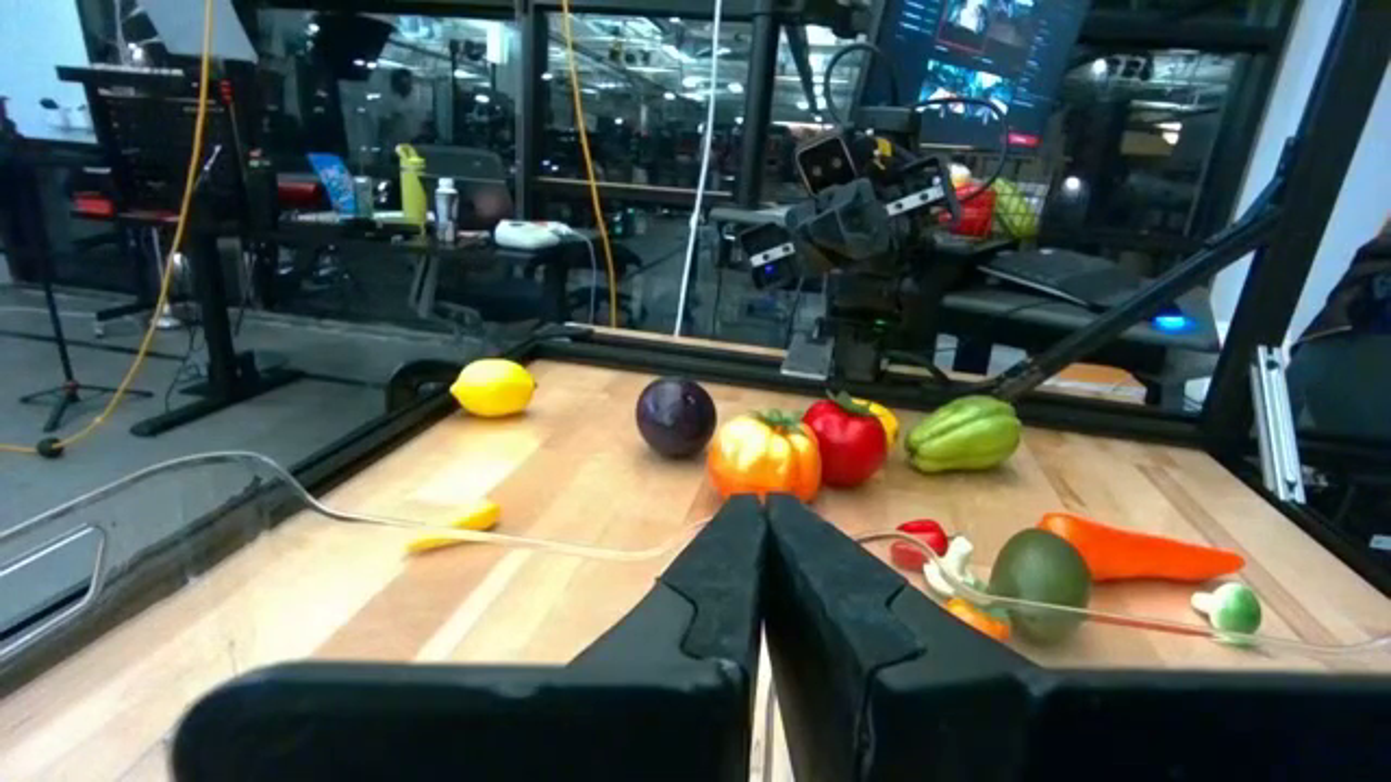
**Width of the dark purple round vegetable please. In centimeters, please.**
Around 6.2 cm across.

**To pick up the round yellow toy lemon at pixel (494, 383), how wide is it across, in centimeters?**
I'd put it at 4.9 cm.

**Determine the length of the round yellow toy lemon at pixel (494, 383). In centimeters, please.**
6.9 cm, roughly.

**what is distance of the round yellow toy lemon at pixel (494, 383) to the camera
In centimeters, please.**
Roughly 60.2 cm from the viewpoint.

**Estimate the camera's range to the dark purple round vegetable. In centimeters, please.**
The camera is 55.0 cm from the dark purple round vegetable.

